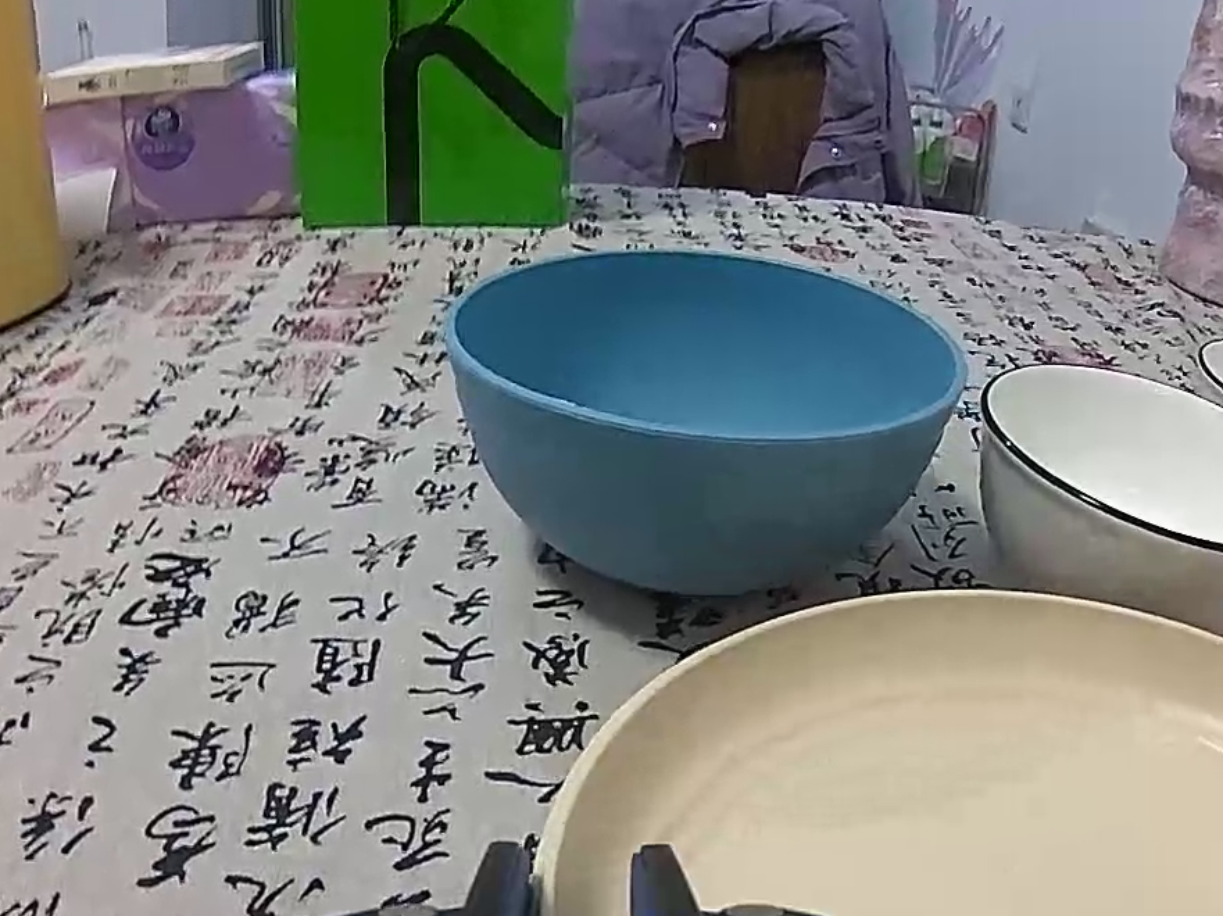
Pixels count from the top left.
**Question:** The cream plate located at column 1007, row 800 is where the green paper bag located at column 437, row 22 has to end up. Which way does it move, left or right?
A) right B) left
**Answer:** A)

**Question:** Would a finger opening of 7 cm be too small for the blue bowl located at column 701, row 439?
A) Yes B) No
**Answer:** A)

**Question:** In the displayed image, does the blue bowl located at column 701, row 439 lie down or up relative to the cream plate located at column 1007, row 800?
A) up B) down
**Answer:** A)

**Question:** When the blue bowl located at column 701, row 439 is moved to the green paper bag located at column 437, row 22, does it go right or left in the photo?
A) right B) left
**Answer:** B)

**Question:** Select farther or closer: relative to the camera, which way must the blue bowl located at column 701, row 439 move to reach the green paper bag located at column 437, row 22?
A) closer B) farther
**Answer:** B)

